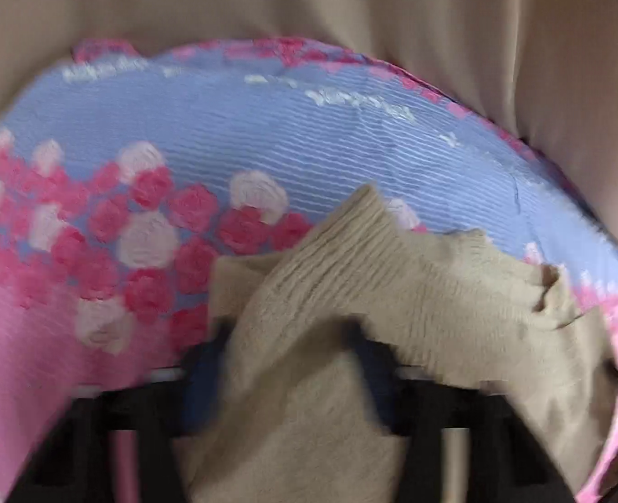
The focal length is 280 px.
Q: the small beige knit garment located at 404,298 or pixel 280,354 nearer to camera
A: pixel 280,354
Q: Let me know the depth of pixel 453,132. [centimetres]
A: 26.1 cm
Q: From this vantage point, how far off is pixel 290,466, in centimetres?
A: 9.6 cm
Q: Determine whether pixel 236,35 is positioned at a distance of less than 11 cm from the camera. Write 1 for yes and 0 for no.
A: 0
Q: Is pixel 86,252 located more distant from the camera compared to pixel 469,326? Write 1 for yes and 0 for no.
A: 0
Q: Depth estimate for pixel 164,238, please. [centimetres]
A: 13.7 cm
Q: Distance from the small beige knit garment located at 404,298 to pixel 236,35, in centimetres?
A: 33.8 cm
